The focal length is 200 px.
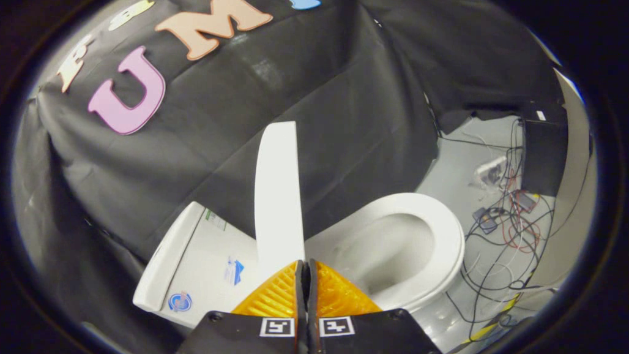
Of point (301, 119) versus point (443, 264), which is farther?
point (301, 119)

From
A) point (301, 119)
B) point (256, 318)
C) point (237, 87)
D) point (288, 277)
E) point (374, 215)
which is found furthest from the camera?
point (301, 119)

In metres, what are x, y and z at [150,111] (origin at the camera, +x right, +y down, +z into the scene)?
(-0.523, -0.253, 0.449)

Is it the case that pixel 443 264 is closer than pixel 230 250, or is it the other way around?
pixel 443 264

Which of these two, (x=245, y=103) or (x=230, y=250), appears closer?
(x=230, y=250)

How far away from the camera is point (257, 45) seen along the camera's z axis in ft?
1.725

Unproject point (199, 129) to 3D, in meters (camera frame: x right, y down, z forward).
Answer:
(-0.361, -0.177, 0.546)

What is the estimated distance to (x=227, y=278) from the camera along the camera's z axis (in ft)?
1.076

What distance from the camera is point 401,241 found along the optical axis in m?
0.443

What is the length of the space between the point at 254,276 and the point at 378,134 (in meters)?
0.737

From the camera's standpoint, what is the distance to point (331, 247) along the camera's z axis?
46.6cm

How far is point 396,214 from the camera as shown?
1.421 ft

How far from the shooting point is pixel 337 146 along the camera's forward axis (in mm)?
736

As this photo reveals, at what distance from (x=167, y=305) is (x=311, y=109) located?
0.735m

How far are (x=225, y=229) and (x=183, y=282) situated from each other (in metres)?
0.213

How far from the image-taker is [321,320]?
0.202 ft

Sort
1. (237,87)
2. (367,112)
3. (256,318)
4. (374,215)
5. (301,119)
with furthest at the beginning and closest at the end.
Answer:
1. (367,112)
2. (301,119)
3. (237,87)
4. (374,215)
5. (256,318)

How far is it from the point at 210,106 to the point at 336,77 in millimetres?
475

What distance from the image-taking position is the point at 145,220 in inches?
19.38

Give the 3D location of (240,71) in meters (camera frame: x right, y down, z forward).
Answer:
(-0.240, -0.402, 0.541)

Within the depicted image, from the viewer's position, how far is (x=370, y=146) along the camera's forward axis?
0.790 meters

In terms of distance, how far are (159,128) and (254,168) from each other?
1.210ft

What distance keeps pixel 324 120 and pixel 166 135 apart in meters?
0.552
